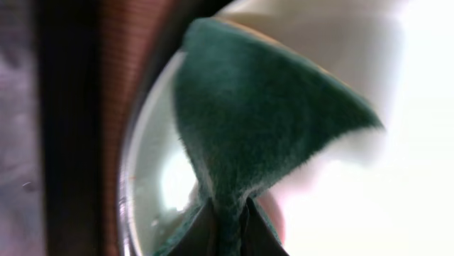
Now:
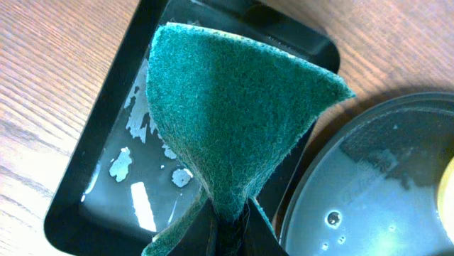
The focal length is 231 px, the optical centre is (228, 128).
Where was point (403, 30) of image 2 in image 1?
out of view
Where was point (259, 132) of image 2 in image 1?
moved
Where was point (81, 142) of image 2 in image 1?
out of view
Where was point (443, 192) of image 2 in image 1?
out of view
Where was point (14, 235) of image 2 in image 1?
out of view
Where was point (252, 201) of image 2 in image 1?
on the gripper
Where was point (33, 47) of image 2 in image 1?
out of view
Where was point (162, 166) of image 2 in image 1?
out of view
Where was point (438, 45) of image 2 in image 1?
out of view
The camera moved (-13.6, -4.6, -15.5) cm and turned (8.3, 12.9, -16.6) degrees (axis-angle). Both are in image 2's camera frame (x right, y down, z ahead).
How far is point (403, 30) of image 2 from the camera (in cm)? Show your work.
In image 1: out of view, so can't triangulate
Depth by eye ~ 26.9 cm
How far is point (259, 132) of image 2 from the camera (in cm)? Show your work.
In image 1: it moved, so can't triangulate
Depth by eye ~ 7.5 cm
